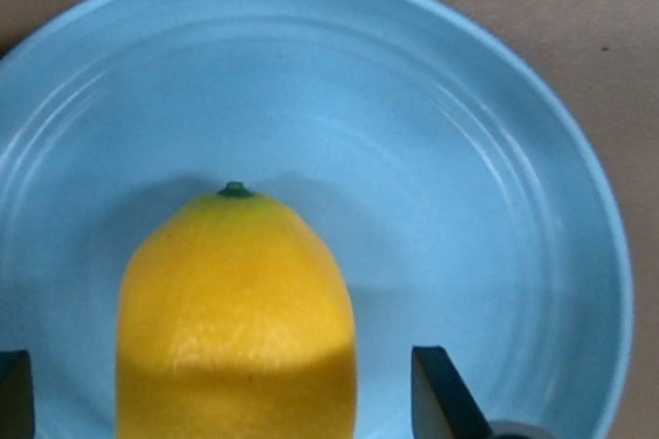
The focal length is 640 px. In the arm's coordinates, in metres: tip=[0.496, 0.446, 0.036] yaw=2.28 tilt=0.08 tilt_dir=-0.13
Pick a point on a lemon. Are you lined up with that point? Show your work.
Lemon: at (236, 353)
Going straight down, the gripper lands at: (222, 359)
Offset right in the picture ≈ 0.006 m
Offset up in the picture ≈ 0.015 m
Picture right, in the arm's axes = (cos(yaw), sin(yaw)) = (cos(2.28), sin(2.28)) = (-0.651, 0.759)
Picture up, in the arm's axes = (-sin(yaw), cos(yaw)) = (-0.759, -0.651)
Move = offset right × picture right + offset up × picture up = 0.006 × (-0.651, 0.759) + 0.015 × (-0.759, -0.651) = (-0.015, -0.005) m
Target = tip + move = (0.496, 0.446) + (-0.015, -0.005) = (0.481, 0.441) m
Distance to move = √((-0.015)² + (-0.005)²) = 0.016 m
Lined up (within 0.02 m)? 0.016 < 0.02, so yes
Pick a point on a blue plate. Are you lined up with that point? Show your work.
Blue plate: at (510, 207)
Going straight down, the gripper lands at: (222, 359)
Offset right in the picture ≈ 0.079 m
Offset up in the picture ≈ 0.034 m
Picture right, in the arm's axes = (cos(yaw), sin(yaw)) = (cos(2.28), sin(2.28)) = (-0.651, 0.759)
Picture up, in the arm's axes = (-sin(yaw), cos(yaw)) = (-0.759, -0.651)
Move = offset right × picture right + offset up × picture up = 0.079 × (-0.651, 0.759) + 0.034 × (-0.759, -0.651) = (-0.077, 0.038) m
Target = tip + move = (0.496, 0.446) + (-0.077, 0.038) = (0.419, 0.484) m
Distance to move = √((-0.077)² + 0.038²) = 0.086 m
Lined up (within 0.02 m)? 0.086 ≥ 0.02, so no
